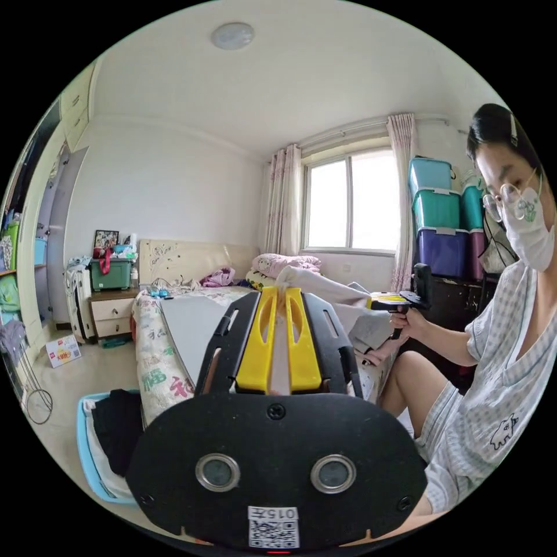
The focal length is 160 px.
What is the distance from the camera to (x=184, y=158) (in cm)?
185.7

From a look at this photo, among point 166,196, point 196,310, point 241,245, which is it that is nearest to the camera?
point 196,310

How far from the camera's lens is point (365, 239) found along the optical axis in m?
2.031

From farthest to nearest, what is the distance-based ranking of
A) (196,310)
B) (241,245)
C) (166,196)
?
(241,245) → (166,196) → (196,310)

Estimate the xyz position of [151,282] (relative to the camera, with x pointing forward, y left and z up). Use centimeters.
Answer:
(176.0, 171.6, 0.4)

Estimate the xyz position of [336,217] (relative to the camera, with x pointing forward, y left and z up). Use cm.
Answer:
(231.7, -86.3, 100.7)

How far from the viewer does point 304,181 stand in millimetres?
2593

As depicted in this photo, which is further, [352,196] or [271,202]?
[271,202]

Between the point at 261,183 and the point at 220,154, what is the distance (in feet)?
3.391

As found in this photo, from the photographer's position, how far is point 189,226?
217.0 centimetres

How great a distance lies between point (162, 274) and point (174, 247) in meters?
0.417

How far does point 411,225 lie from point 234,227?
2635 mm

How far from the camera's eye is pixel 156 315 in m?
0.992

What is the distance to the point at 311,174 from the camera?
253.7 cm

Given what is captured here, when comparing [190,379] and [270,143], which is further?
[270,143]

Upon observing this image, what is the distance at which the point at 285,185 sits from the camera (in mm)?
2484

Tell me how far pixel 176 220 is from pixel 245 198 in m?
1.336

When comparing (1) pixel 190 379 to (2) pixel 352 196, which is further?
(2) pixel 352 196

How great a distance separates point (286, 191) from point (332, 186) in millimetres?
753

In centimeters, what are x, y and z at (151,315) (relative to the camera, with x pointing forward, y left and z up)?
(97.4, 95.8, -23.9)

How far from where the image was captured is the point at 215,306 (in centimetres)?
133.6

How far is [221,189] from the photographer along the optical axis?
7.958 ft

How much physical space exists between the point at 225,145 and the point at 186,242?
195.4 centimetres
